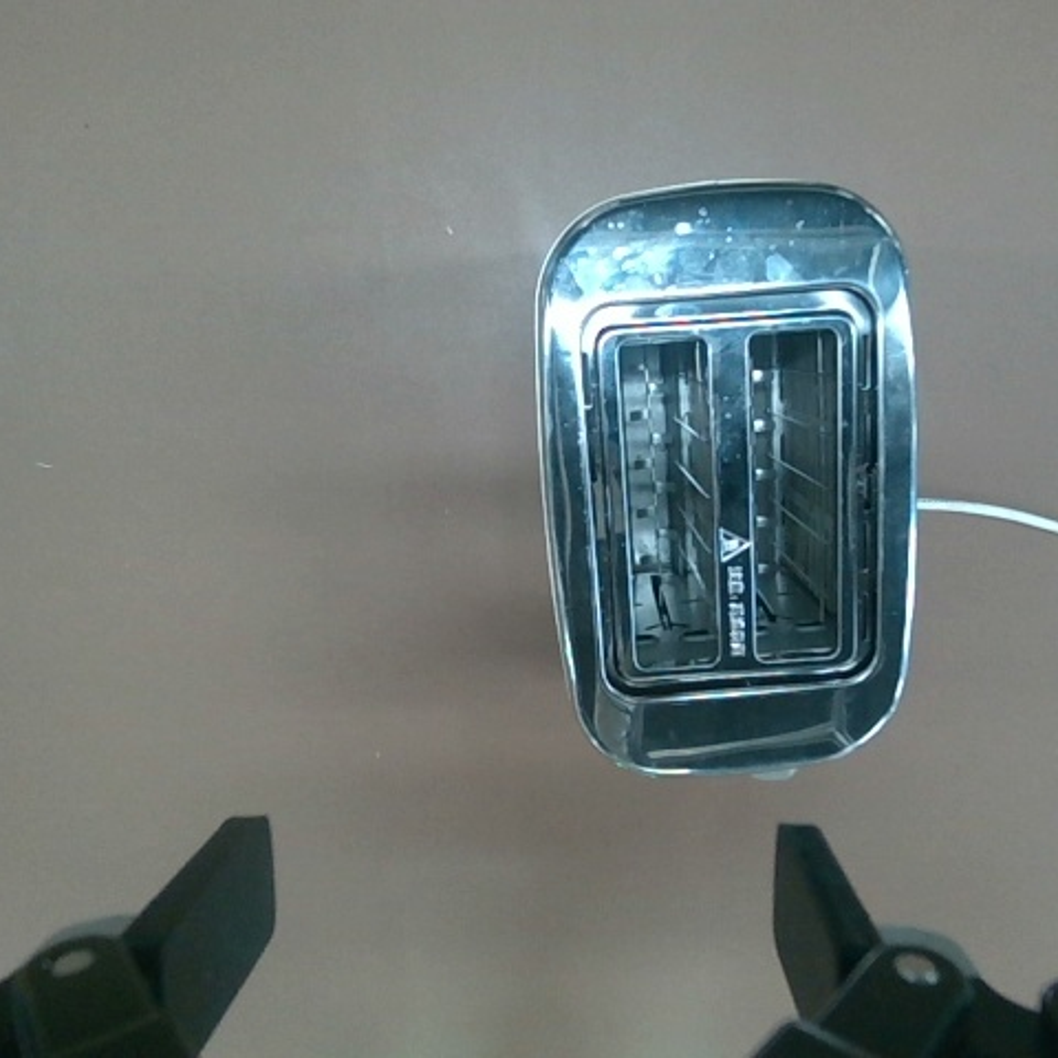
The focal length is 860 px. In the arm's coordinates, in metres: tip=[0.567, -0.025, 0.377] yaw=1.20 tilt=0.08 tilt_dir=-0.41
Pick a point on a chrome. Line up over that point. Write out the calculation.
Chrome: at (726, 373)
Going straight down, the gripper lands at: (559, 579)
Gap right in the image ≈ 0.069 m
Gap up in the image ≈ 0.087 m
Image right, in the arm's axes = (cos(yaw), sin(yaw)) = (cos(1.20), sin(1.20)) = (0.362, 0.932)
Image up, in the arm's axes = (-sin(yaw), cos(yaw)) = (-0.932, 0.362)
Move = gap right × image right + gap up × image up = 0.069 × (0.362, 0.932) + 0.087 × (-0.932, 0.362) = (-0.056, 0.096) m
New position = tip + move = (0.567, -0.025) + (-0.056, 0.096) = (0.511, 0.071) m
Length of the move = √((-0.056)² + 0.096²) = 0.111 m
Lined up before moving (within 0.02 m)? 0.111 ≥ 0.02, so no
